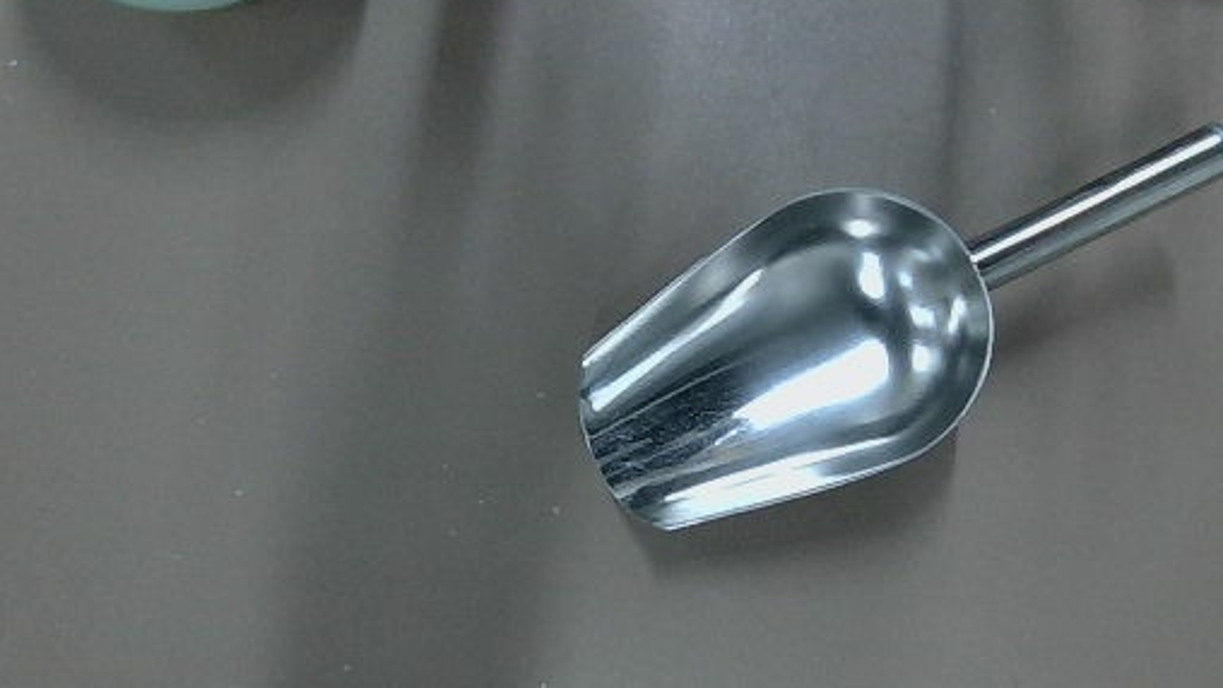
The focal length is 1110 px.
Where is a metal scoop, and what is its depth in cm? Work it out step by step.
Position in the image: (812, 354)
Edge pixels: (859, 191), (966, 407)
Apparent size = sqrt((966 - 859)^2 + (407 - 191)^2) = 241 px
Actual size ≈ 8.2 cm
Depth = focal length * actual size / apparent size = 1110 * 8.2 / 241 = 37.8 cm
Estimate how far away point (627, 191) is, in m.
0.421
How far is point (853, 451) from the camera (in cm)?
38.1
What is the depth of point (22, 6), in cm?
42.6
